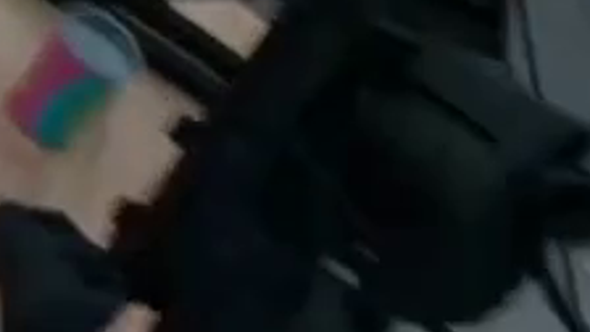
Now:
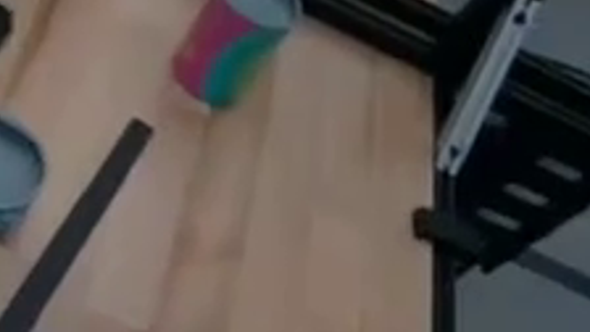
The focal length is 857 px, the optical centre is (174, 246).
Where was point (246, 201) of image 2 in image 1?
hidden
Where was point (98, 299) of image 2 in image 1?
out of view
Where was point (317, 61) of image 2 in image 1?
[155, 117]
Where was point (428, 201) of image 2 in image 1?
hidden
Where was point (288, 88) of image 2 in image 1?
[122, 138]
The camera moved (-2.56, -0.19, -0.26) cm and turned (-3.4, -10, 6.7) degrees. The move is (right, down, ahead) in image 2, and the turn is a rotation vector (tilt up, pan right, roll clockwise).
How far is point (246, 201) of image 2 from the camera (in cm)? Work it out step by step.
Same point in image 1: hidden, so can't triangulate
Estimated depth ~ 60.4 cm
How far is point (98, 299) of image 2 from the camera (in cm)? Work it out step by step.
Same point in image 1: out of view, so can't triangulate
Estimated depth ~ 51.4 cm
